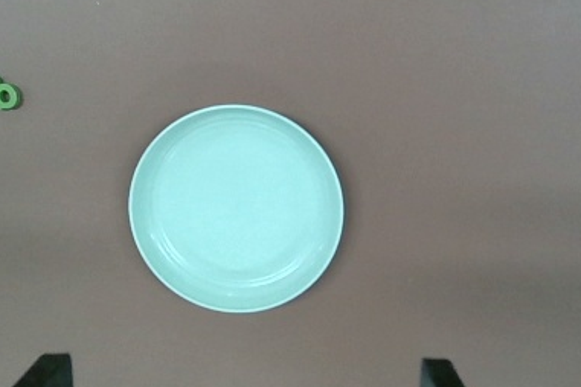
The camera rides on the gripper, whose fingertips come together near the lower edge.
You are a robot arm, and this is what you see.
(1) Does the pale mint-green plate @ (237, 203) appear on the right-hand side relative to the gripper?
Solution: no
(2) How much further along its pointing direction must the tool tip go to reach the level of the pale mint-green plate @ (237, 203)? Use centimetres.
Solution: ~40.0 cm
